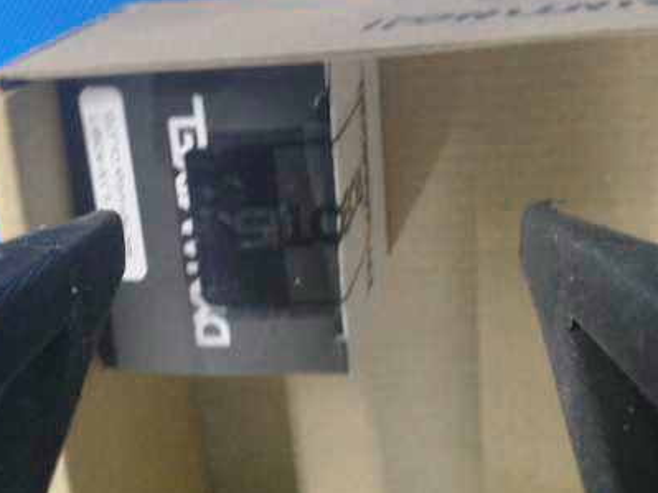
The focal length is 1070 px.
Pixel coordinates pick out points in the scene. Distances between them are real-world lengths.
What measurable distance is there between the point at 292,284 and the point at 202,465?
0.303ft

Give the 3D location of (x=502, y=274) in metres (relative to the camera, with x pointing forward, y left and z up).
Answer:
(0.233, -0.037, -0.006)

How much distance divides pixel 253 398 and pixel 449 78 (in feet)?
0.296

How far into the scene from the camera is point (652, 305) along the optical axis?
112mm

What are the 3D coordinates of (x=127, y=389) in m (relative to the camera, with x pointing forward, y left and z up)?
(0.210, 0.040, -0.028)

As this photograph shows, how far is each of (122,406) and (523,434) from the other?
93 millimetres

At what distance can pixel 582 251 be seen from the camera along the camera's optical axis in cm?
13.3

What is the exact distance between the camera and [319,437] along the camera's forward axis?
0.257m

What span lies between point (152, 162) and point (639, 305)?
0.297 feet

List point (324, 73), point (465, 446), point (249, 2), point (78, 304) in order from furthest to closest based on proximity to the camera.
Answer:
1. point (465, 446)
2. point (249, 2)
3. point (324, 73)
4. point (78, 304)

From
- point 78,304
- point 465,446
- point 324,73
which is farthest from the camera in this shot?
point 465,446

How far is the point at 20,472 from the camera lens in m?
0.122

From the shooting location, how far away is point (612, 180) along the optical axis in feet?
0.726

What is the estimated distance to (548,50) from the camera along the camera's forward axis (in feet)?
0.696

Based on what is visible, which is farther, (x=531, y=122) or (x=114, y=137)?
(x=531, y=122)

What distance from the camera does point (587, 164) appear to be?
221mm

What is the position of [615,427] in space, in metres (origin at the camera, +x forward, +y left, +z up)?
(0.128, -0.034, -0.021)

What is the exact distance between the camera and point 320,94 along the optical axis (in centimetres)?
17.0

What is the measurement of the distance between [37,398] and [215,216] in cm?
5.8

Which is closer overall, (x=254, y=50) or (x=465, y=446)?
(x=254, y=50)

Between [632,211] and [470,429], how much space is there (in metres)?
0.063

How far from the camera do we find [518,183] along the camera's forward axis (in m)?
0.224

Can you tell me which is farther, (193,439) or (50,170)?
(193,439)
